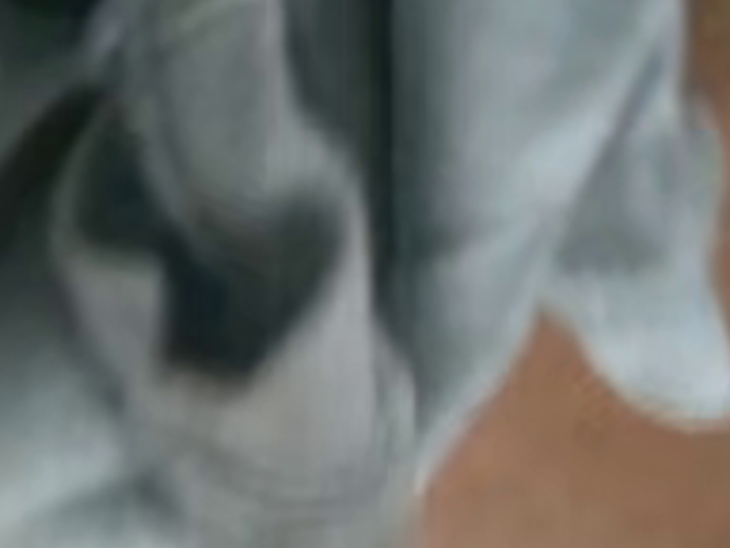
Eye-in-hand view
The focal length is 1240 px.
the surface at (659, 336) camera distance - 0.123 m
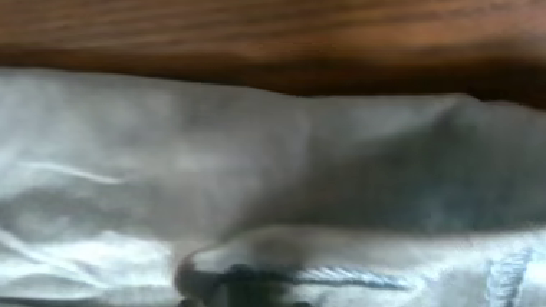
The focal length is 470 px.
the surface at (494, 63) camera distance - 0.088 m
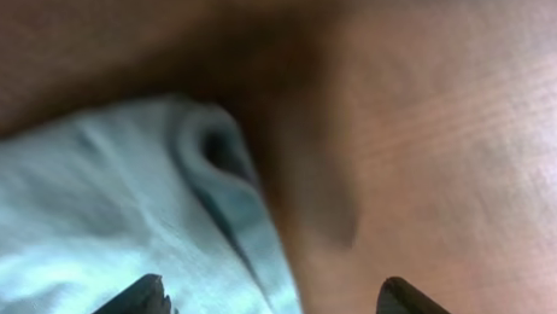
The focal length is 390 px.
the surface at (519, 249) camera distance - 0.102 m
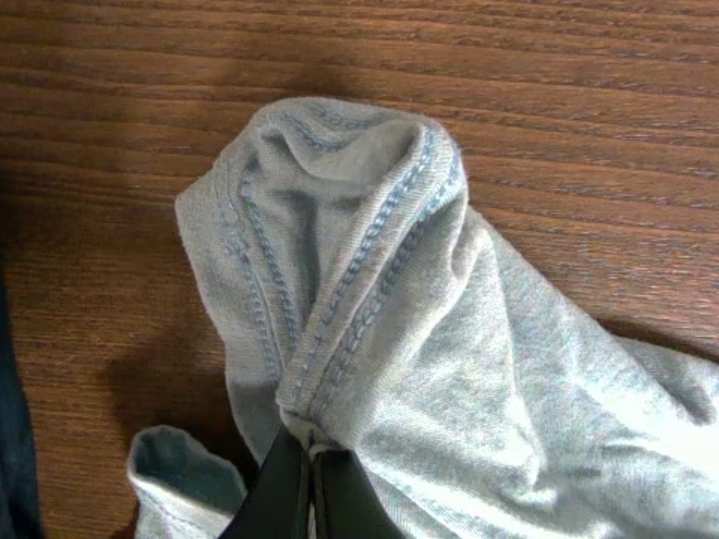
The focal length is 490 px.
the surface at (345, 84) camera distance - 0.119 m
